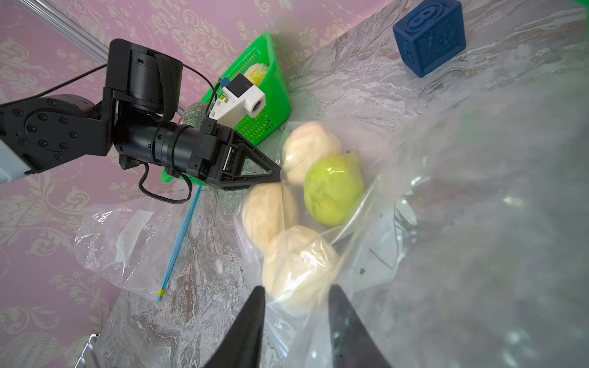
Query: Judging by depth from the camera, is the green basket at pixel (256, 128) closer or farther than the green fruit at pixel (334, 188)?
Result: farther
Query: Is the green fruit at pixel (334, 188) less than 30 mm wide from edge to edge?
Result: nope
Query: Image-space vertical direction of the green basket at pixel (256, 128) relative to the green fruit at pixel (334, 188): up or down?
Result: up
